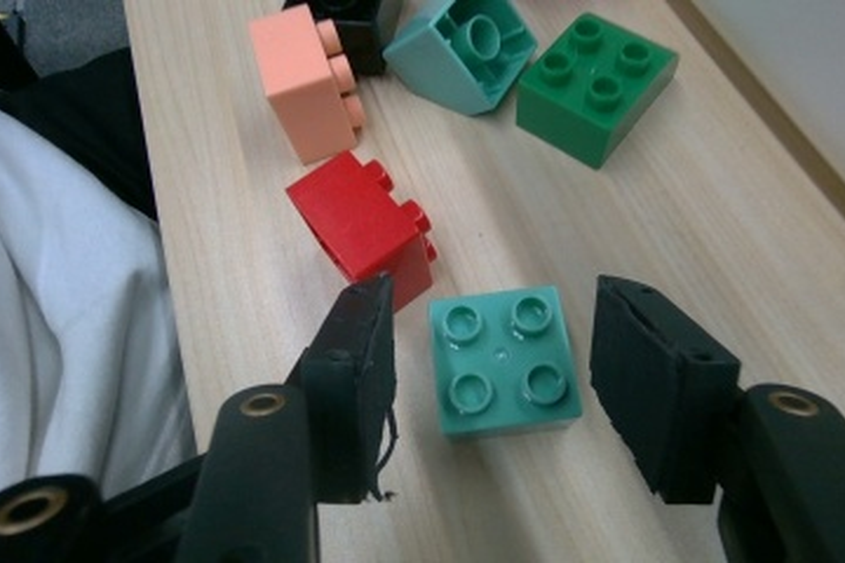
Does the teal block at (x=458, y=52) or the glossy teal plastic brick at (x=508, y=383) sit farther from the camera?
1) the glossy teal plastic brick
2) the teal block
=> 2
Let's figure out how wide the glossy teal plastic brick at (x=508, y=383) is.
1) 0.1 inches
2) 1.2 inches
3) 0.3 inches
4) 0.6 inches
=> 2
